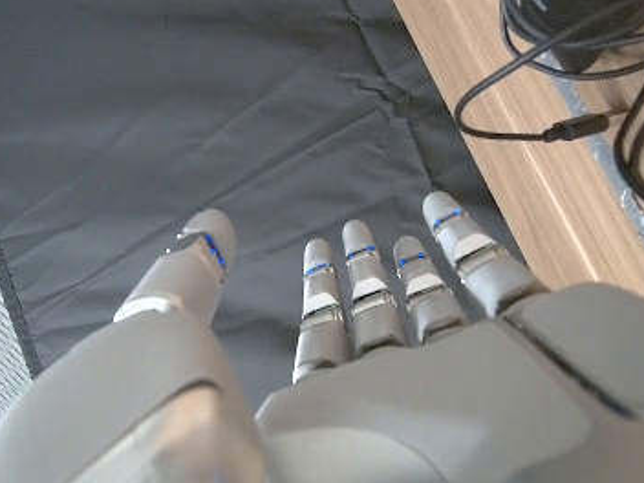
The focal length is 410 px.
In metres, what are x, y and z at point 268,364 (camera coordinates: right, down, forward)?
(-0.085, 0.175, 0.619)

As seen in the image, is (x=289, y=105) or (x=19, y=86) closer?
(x=289, y=105)

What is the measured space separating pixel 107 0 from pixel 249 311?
1.764ft

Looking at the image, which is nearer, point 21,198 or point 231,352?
point 231,352

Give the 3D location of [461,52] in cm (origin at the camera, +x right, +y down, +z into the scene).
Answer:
(12.3, -15.4, 37.0)

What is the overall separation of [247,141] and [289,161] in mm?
75

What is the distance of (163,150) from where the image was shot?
25.81 inches

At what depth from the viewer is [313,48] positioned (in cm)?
58.1

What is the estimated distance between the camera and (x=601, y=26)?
133 millimetres

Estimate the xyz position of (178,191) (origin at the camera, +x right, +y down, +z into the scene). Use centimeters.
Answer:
(-23.4, -7.4, 65.1)

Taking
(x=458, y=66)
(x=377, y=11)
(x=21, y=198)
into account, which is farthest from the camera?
(x=21, y=198)

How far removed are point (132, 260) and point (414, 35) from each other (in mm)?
537

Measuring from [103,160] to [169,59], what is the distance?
196 millimetres

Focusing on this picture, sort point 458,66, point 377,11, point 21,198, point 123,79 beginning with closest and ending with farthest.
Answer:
point 458,66 → point 377,11 → point 123,79 → point 21,198

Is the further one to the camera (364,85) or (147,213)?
(147,213)

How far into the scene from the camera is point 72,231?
0.714 m

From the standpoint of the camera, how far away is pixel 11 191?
0.749 metres

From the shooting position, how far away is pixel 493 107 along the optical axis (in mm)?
358

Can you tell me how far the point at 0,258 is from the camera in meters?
0.762

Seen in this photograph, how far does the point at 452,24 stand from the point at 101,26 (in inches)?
23.90

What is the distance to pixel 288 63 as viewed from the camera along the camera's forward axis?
1.941 feet

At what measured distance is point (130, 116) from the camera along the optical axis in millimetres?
672

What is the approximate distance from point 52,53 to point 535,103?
0.793m
